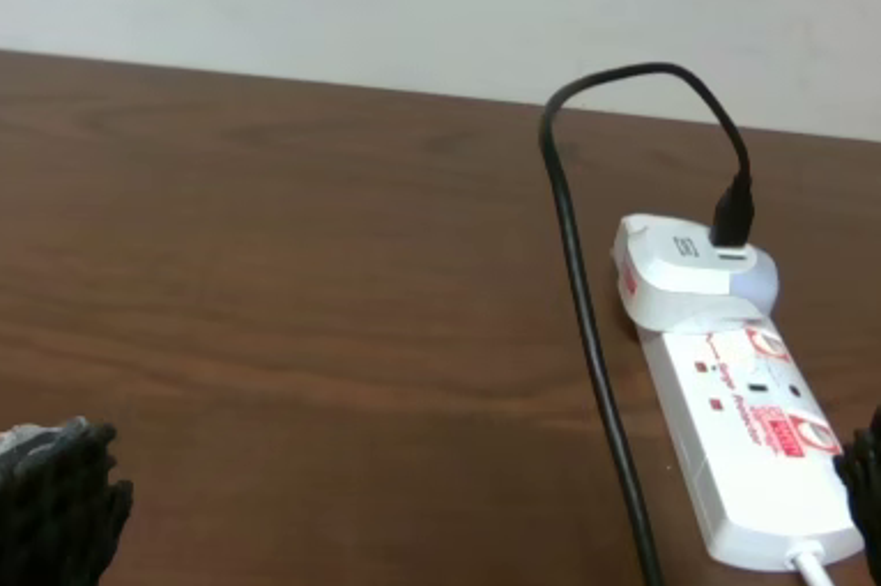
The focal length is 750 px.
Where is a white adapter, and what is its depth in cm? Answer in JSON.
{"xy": [755, 437], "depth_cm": 29.9}
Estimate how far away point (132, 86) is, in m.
0.573
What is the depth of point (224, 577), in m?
0.246
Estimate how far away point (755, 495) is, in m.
0.275
